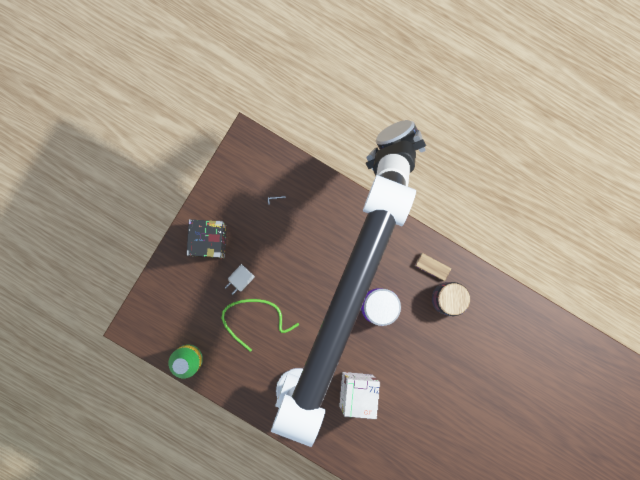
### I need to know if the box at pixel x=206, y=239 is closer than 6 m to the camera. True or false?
True.

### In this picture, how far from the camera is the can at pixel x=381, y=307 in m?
2.77 m.

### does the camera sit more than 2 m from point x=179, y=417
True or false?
True.

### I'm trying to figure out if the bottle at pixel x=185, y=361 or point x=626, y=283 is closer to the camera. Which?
The bottle at pixel x=185, y=361.

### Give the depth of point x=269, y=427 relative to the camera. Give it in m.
2.86 m.

